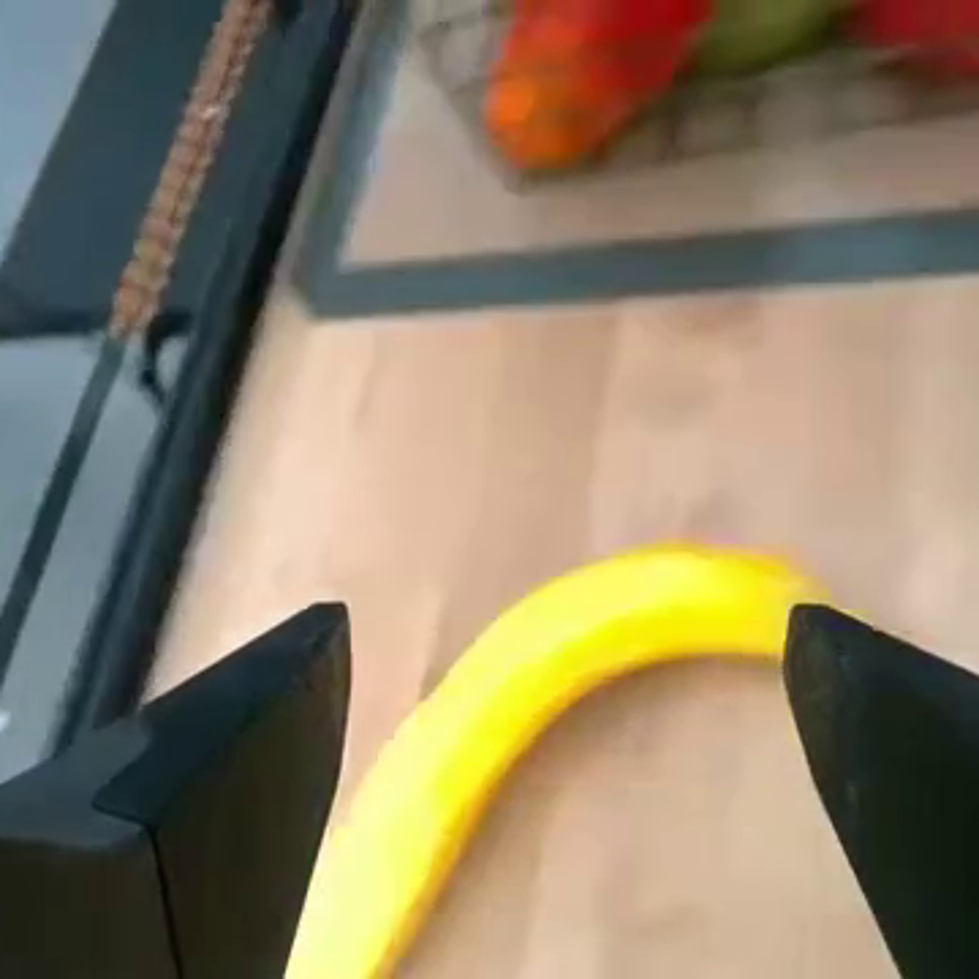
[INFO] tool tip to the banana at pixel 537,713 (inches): 5.3
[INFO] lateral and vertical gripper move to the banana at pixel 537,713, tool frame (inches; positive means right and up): [0.1, -3.2]
